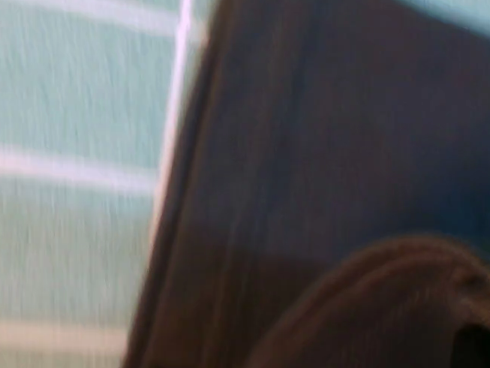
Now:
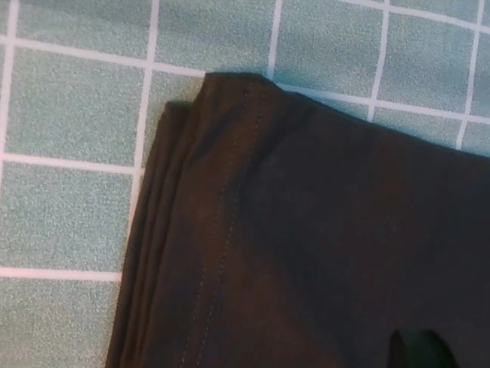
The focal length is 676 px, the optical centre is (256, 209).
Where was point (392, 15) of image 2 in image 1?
out of view
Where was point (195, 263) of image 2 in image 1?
[269, 170]
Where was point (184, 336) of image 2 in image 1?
[246, 276]
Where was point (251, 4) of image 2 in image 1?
out of view
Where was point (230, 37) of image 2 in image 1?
out of view
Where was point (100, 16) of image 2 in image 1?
out of view
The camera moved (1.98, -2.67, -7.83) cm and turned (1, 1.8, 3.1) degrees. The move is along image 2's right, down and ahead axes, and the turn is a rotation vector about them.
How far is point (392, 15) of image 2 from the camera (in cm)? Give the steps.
Match in image 1: out of view, so can't triangulate
Estimated depth ~ 28.0 cm
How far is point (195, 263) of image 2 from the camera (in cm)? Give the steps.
Match in image 1: (269, 170)
Lens distortion: small
With the camera's turn undone = (269, 170) rotated by (-1, -1.8, -3.1) degrees = (246, 182)
Parallax in y = 182 - 263 = -81 px
Pixels from centre = 182 - 209 = -27 px
Depth = (focal length * move down - pixels from centre * move ahead) / parallax = (676 * (-2.67) - (-27) * (-7.83)) / (-81) = (-1804.92 - 211.41) / (-81) = -2016.33 / (-81) = 24.9 cm
